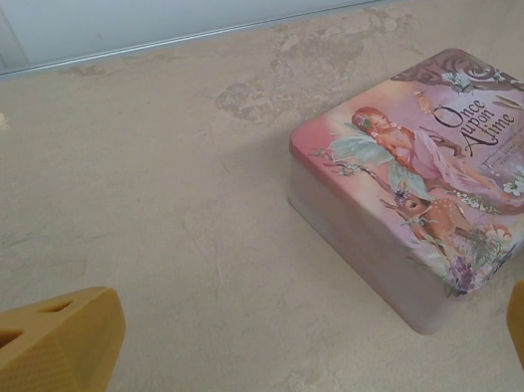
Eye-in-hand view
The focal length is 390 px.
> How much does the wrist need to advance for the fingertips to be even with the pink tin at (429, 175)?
19.4cm
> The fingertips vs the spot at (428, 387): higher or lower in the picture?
higher
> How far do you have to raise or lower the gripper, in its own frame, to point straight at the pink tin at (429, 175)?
7.2cm down
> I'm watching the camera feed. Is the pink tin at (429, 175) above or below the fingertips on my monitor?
above
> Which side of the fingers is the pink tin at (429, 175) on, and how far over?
9.2cm right
